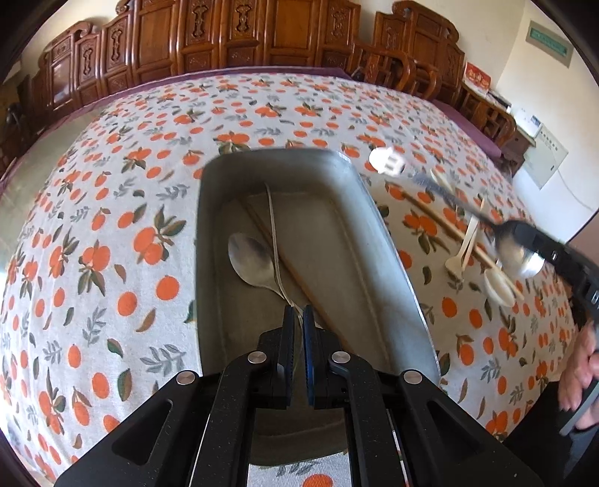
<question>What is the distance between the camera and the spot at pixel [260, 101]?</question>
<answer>34.2 cm</answer>
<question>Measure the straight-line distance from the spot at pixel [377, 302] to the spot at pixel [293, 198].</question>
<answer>12.3 cm</answer>
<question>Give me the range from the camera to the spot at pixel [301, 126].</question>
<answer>30.3 cm</answer>
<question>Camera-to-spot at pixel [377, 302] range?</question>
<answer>16.7 cm</answer>
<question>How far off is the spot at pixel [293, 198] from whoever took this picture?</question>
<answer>21.7 cm</answer>
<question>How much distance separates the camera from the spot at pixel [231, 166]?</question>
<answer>17.5 cm</answer>
